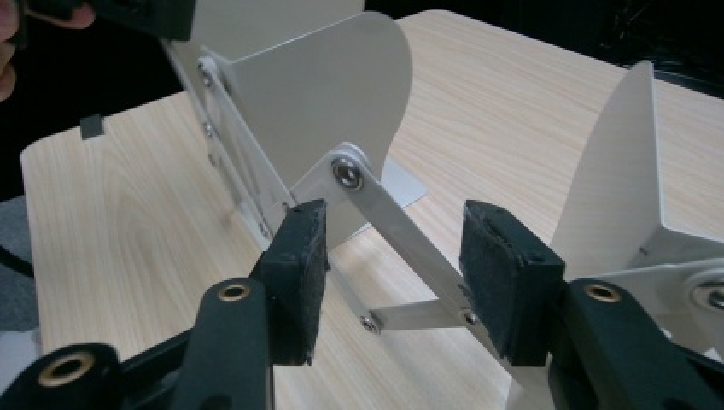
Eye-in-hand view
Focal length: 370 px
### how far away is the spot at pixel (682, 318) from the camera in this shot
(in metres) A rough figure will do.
Its depth is about 0.08 metres.

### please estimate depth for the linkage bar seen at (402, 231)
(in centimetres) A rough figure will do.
Roughly 11 centimetres from the viewpoint.

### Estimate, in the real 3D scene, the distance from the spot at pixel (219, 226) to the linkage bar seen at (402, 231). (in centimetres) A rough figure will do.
21 centimetres or so.

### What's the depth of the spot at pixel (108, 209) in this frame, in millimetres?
That's 305 millimetres.

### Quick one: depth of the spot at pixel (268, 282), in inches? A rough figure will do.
Its depth is about 3 inches.

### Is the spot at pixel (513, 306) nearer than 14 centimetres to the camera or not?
Yes.

